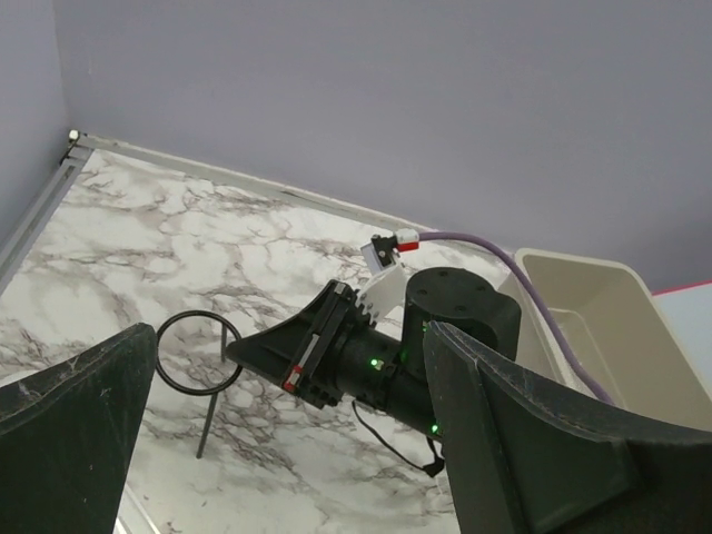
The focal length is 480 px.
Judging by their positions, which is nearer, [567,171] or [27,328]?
[27,328]

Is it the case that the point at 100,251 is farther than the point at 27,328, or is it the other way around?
the point at 100,251

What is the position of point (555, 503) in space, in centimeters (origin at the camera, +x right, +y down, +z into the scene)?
(3.0, 3.6, 7.6)

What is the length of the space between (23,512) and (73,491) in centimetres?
1.8

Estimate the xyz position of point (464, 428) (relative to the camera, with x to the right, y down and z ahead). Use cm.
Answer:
(2.5, 3.8, 11.6)

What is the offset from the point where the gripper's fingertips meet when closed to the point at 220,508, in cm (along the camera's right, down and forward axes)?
(-11.3, 21.7, 31.2)

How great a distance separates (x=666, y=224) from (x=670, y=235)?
30 millimetres

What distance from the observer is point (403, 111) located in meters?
0.70

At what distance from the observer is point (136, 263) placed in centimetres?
59.6

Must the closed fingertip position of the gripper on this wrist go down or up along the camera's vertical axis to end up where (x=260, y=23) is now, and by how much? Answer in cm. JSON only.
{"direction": "up", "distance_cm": 33.0}

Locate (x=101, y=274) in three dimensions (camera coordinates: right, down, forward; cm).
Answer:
(-31.5, 0.9, 57.0)

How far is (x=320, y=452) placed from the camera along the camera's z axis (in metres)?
0.53

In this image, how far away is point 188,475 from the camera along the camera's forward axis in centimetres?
46.6

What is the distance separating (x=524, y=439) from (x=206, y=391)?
1.579ft

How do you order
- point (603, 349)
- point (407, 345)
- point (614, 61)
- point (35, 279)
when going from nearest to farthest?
1. point (407, 345)
2. point (35, 279)
3. point (614, 61)
4. point (603, 349)

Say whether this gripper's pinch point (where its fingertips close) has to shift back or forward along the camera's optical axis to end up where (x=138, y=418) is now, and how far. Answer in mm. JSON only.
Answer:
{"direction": "back", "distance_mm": 20}

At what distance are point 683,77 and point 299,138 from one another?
0.52 metres

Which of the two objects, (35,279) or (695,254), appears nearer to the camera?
(35,279)

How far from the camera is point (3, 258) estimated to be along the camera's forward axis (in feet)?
1.80

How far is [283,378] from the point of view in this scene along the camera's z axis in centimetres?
37.5

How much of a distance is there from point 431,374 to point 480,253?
2.421 ft

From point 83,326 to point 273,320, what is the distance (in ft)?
0.73

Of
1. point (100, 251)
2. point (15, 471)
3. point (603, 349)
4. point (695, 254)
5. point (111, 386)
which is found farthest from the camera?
point (695, 254)

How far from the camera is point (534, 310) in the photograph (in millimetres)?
586

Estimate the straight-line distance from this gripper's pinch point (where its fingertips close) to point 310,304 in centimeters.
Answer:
25.6

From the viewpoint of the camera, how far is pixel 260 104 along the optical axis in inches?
27.13

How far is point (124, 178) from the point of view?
67.7cm
